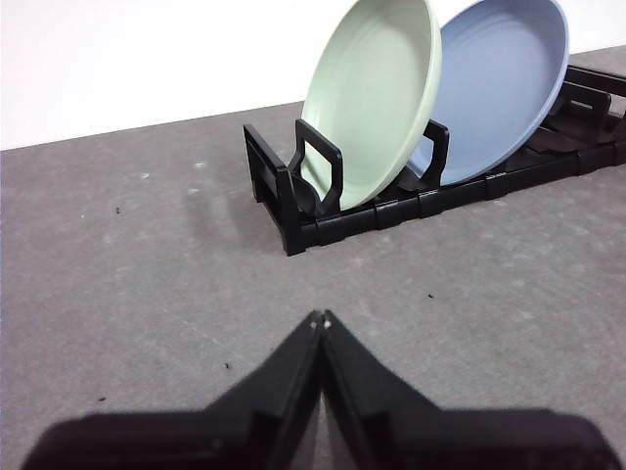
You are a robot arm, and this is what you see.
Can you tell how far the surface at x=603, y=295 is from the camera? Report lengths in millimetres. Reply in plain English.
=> The depth of the surface at x=603, y=295 is 301 mm.
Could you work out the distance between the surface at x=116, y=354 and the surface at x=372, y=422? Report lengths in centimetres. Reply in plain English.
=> The direct distance between the surface at x=116, y=354 and the surface at x=372, y=422 works out to 26.4 cm.
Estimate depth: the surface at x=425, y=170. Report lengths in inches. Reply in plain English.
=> The surface at x=425, y=170 appears at a camera distance of 16.0 in.
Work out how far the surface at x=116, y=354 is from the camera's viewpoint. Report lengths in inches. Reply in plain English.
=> The z-distance from the camera to the surface at x=116, y=354 is 11.3 in.
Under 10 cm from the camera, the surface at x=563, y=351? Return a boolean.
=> False
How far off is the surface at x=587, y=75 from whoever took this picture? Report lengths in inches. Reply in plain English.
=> In camera coordinates, the surface at x=587, y=75 has a depth of 19.6 in.
